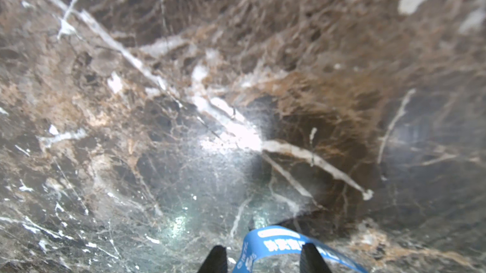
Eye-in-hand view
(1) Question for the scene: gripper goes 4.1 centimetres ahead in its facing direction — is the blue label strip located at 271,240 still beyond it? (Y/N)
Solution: N
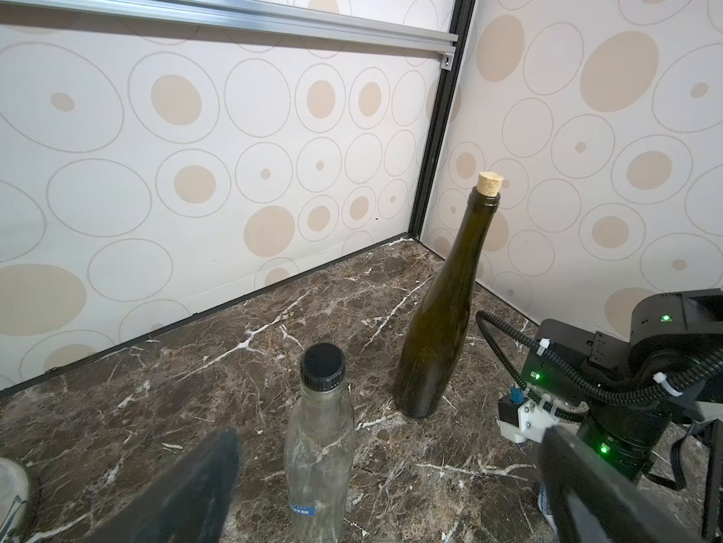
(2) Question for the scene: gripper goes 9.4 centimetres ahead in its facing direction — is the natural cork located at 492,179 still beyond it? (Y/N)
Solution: Y
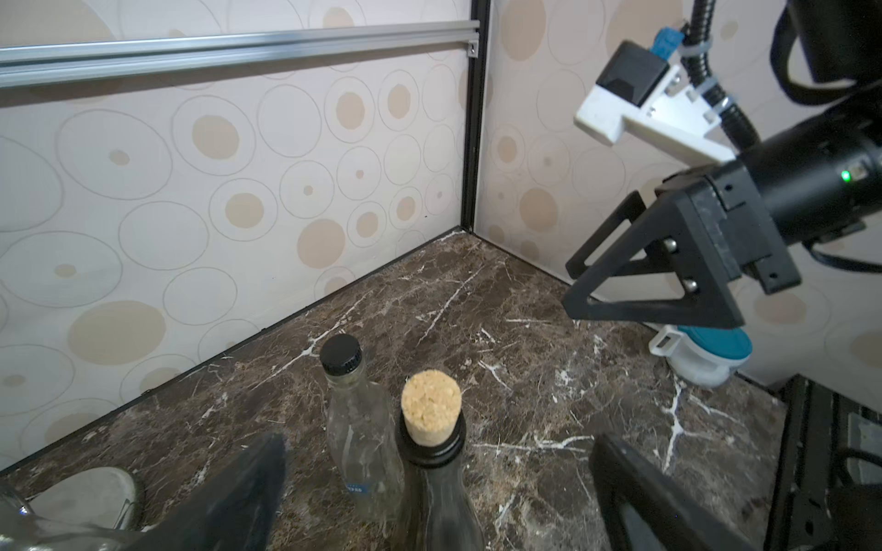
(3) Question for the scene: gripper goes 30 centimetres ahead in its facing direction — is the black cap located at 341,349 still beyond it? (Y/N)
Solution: N
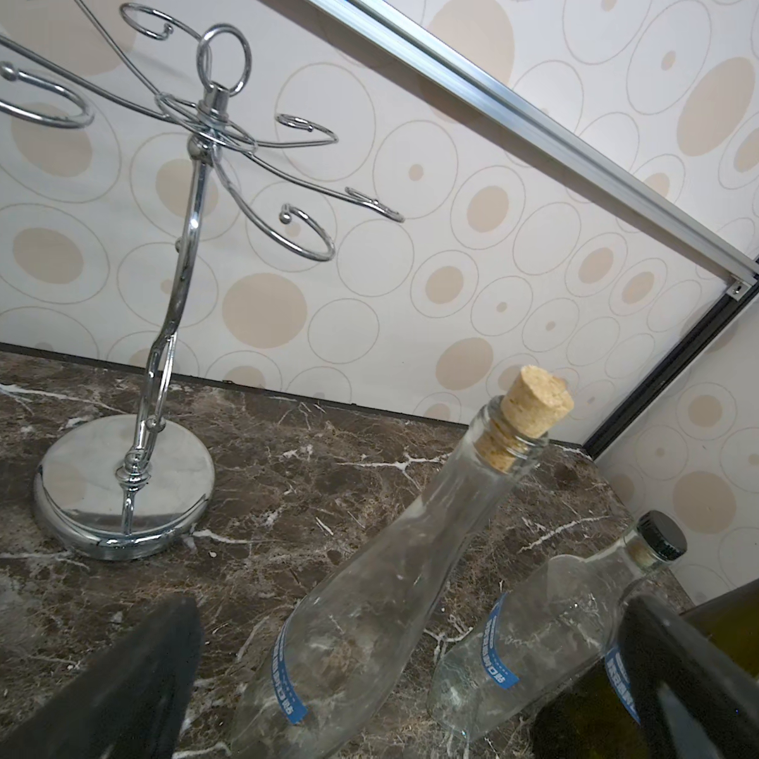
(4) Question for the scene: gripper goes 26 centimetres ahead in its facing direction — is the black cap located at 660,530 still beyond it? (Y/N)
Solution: N
